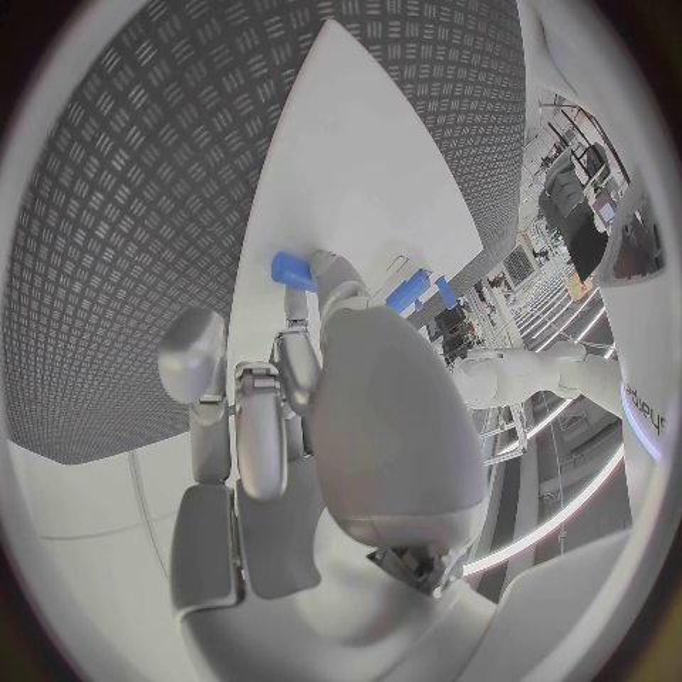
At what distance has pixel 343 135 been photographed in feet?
0.21

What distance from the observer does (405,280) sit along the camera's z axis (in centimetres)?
18.9

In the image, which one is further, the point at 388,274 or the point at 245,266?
the point at 388,274

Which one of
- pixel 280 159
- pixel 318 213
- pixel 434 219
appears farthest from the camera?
pixel 434 219

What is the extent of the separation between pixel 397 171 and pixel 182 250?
12.1 centimetres

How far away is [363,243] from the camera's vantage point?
0.13 metres

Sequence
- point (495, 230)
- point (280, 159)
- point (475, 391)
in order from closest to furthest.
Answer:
point (280, 159) → point (495, 230) → point (475, 391)

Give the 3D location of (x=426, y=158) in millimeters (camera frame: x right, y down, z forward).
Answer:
(56, -89, 88)

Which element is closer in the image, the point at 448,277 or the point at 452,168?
the point at 452,168

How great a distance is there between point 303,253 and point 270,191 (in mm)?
44

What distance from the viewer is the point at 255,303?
5.08 inches

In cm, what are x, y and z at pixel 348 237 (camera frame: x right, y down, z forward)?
(0.9, -5.5, 12.1)

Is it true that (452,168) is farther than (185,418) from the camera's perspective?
No

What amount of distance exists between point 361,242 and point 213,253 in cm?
9.7

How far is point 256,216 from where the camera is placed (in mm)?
78

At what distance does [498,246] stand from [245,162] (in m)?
0.52

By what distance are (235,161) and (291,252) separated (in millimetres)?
55

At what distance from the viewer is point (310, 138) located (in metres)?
0.06

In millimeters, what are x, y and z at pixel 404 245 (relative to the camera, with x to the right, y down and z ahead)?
(62, -69, 157)

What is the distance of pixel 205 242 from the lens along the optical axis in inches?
3.10

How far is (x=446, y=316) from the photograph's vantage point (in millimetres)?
1747

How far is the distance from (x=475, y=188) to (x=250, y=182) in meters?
0.19

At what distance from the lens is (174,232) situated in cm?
6.4
